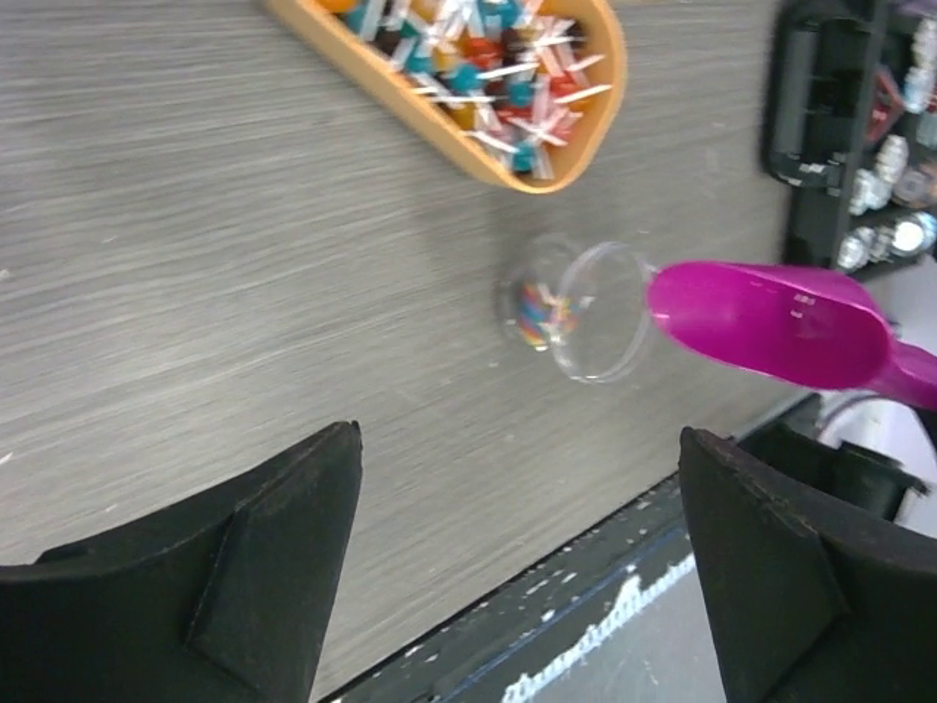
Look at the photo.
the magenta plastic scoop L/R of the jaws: right
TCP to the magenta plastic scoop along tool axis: 126 millimetres
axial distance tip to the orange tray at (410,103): 176 millimetres
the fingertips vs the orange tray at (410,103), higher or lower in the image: lower
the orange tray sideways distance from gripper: 48 millimetres to the left
